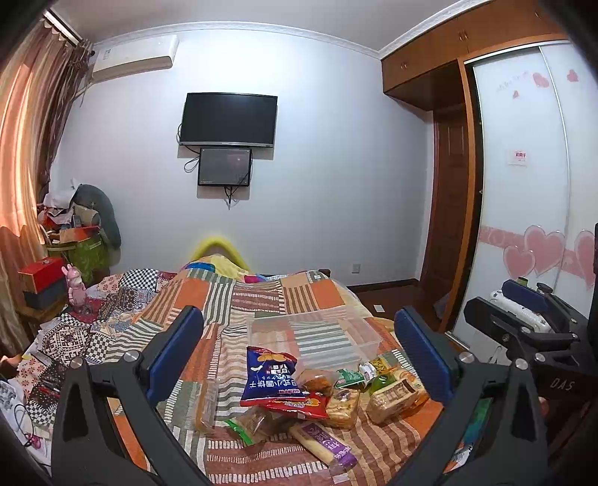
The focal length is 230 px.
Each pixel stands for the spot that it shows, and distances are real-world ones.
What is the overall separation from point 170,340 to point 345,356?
1.218 ft

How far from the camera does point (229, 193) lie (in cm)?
167.5

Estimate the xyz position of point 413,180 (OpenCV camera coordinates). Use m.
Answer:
(1.193, -0.638, 2.136)

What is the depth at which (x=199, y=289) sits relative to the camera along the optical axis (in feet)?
2.71

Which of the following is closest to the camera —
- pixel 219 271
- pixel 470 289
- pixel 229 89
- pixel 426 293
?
pixel 219 271

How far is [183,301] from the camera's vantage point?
2.450 ft

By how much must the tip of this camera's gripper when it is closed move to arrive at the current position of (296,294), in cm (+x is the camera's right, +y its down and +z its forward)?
(-1.1, 17.8, 77.7)

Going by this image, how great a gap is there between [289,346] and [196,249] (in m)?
1.44

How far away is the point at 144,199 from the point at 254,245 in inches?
38.46

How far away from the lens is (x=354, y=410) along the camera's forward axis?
0.911ft

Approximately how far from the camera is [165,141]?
1.43m

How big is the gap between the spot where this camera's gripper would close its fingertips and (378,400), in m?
0.26

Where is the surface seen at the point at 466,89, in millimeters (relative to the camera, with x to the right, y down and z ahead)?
(1084, -987, 942)

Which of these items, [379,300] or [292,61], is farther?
[379,300]

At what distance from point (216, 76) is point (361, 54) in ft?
4.68

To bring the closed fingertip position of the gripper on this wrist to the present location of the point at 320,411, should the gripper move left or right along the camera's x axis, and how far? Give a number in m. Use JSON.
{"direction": "right", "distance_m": 0.026}

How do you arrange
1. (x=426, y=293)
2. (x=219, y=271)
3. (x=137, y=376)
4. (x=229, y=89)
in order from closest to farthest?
(x=137, y=376)
(x=219, y=271)
(x=229, y=89)
(x=426, y=293)

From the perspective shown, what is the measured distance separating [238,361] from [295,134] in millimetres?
1706

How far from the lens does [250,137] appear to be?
155.8cm

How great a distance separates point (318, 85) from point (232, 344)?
6.582ft

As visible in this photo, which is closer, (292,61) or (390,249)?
(292,61)

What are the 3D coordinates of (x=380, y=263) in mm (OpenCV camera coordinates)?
(815, 214, 2225)

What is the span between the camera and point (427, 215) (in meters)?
2.22

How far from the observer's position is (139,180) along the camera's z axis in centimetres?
143.2

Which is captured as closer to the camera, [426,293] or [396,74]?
[396,74]

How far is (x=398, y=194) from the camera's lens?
6.926ft

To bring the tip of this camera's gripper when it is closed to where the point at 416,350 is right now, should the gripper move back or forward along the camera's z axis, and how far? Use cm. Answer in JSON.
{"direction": "back", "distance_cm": 4.3}
